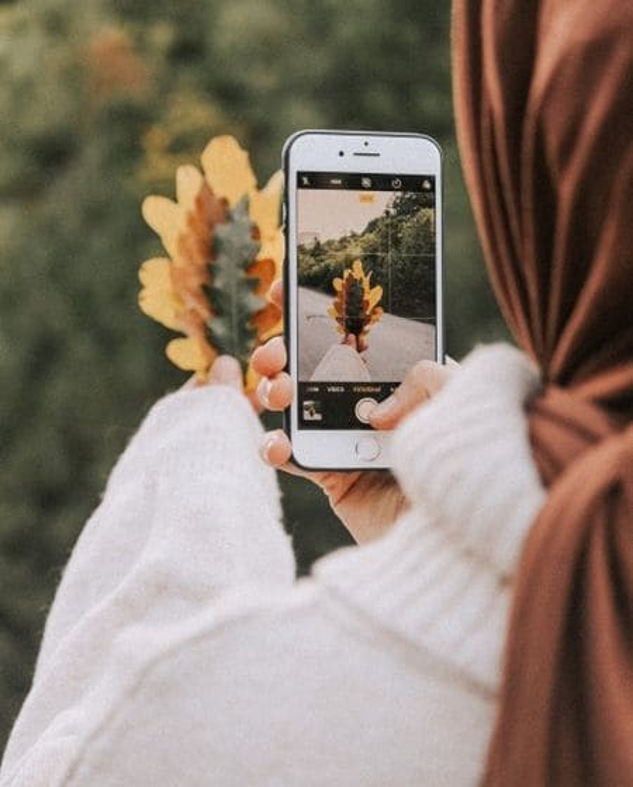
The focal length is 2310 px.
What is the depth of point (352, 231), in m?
1.02
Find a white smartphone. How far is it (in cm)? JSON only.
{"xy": [359, 285], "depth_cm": 101.6}
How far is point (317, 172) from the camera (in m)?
1.03
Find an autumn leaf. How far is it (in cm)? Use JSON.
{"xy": [215, 260], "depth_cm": 102.9}
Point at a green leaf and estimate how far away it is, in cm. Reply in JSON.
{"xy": [234, 285], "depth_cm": 103.1}
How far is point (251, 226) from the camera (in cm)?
102.3
